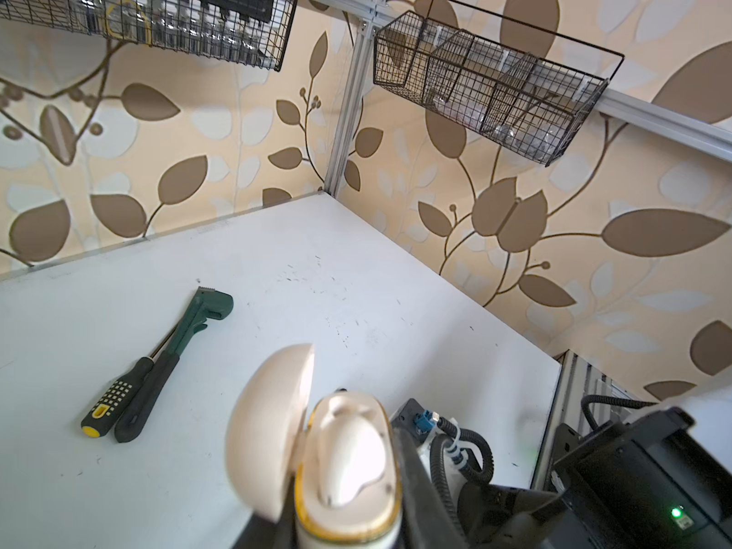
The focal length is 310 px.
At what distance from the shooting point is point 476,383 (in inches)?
21.50

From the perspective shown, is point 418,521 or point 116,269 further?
point 116,269

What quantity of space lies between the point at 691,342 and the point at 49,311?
3.388 ft

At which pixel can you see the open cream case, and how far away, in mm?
(339,465), 62 mm

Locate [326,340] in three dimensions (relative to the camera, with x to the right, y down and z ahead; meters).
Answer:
(-0.067, 0.103, 0.511)

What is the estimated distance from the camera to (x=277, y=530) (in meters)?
0.063

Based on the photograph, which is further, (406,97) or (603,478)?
(406,97)

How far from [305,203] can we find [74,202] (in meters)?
0.467

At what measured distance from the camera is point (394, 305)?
0.627m

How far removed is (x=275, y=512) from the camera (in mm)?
65

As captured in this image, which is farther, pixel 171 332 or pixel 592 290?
pixel 592 290

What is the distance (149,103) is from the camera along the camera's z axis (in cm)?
46.8

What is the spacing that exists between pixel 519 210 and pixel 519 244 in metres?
0.070

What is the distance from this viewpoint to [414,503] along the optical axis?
0.070 m

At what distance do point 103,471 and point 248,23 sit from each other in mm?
498

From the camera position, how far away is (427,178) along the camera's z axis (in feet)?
2.531

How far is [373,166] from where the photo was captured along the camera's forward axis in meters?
0.852

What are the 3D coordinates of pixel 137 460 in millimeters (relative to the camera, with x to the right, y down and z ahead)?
(-246, 187, 318)
